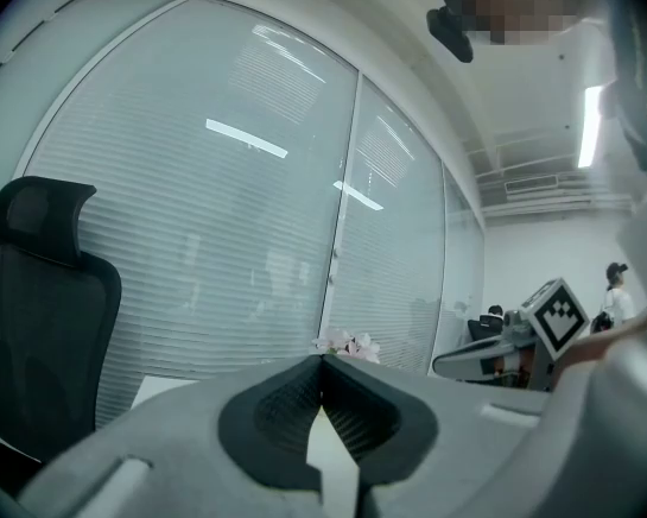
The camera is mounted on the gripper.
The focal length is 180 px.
**Question:** Distance of the point at x=431, y=342 from the lens? Reply in plain English.
**Answer:** The estimated depth of the point at x=431, y=342 from the camera is 115.3 cm.

**Question:** what is distance of the point at x=176, y=280 to the camera
Reply in plain English.
**Answer:** From the lens, the point at x=176, y=280 is about 38.1 cm away.

**Question:** From the camera, how far is the point at x=408, y=120? Reply in plain English.
**Answer:** From the lens, the point at x=408, y=120 is about 114.9 cm away.

**Question:** Find the depth of the point at x=216, y=145. Reply in plain English.
**Answer:** The z-distance from the camera to the point at x=216, y=145 is 44.2 cm.

**Question:** From where this photo was taken, how far away is the point at x=400, y=365? Reply in plain English.
**Answer:** The point at x=400, y=365 is at a depth of 90.3 cm.

